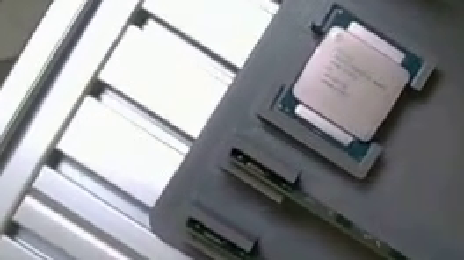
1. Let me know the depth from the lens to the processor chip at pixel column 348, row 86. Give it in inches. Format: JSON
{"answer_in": 12.2}
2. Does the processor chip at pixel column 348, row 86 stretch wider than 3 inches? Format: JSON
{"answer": false}
